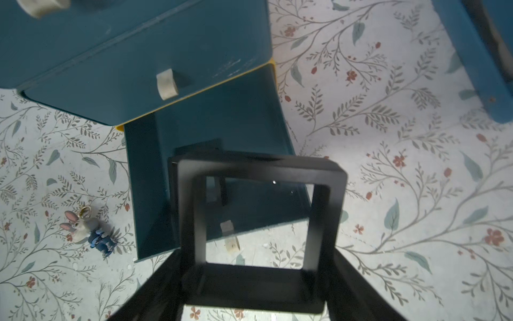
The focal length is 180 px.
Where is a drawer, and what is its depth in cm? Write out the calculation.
Location: (212, 41)
Edges: (55, 107), (267, 17)
Apparent size = √((267 − 55)² + (107 − 17)²) = 230 px
True size ≈ 18.2 cm
Distance = focal length × true size ÷ apparent size = 180 × 18.2 ÷ 230 = 14.2 cm
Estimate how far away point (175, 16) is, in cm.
10.7
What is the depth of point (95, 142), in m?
0.305
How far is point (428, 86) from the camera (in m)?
0.216
